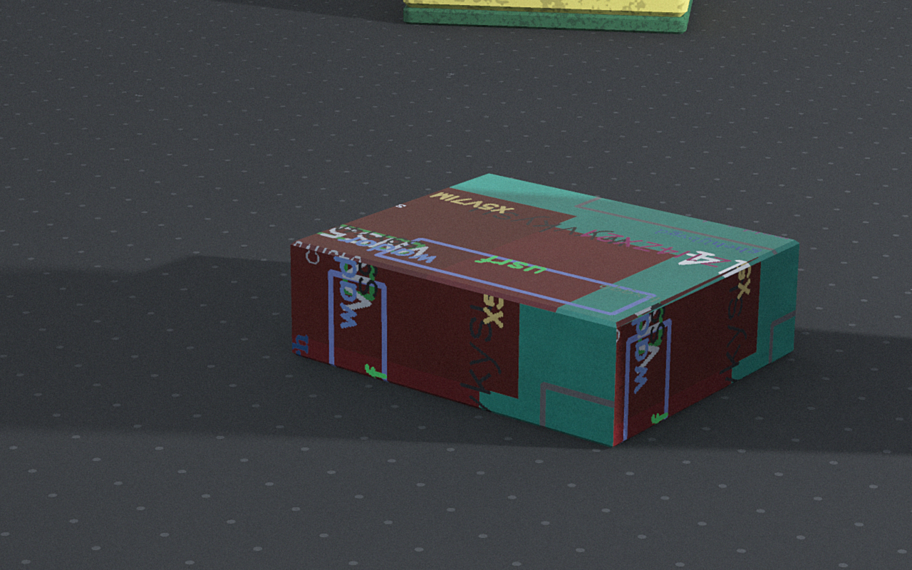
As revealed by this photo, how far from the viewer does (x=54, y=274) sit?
54.8 cm

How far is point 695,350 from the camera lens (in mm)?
464

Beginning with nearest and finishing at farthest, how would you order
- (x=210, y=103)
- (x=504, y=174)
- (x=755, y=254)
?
(x=755, y=254) < (x=504, y=174) < (x=210, y=103)

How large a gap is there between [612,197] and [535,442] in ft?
0.569

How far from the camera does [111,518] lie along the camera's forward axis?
16.33 inches

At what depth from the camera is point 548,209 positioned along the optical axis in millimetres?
510

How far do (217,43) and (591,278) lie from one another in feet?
1.158

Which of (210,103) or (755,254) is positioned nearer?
(755,254)

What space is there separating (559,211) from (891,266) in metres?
0.098

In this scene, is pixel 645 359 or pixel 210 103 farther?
pixel 210 103

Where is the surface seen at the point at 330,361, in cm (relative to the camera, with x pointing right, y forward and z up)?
(-2.7, 48.9, -1.6)

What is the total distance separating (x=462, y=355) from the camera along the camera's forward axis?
0.465 meters

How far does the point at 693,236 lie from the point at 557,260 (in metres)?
0.035

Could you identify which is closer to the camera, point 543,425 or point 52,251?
point 543,425

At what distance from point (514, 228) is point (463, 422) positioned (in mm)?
56

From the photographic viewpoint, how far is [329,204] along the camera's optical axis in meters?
0.605

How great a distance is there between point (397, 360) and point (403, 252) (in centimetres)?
2.3

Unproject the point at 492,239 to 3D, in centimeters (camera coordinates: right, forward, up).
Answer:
(0.8, 48.9, 1.0)

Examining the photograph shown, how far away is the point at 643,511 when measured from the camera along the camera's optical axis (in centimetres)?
41.9

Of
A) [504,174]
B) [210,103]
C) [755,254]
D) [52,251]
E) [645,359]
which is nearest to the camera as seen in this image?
[645,359]

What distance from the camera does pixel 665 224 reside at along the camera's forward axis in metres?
0.501

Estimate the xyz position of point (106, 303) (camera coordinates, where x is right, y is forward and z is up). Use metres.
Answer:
(-0.081, 0.527, -0.004)

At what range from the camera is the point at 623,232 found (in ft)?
1.622
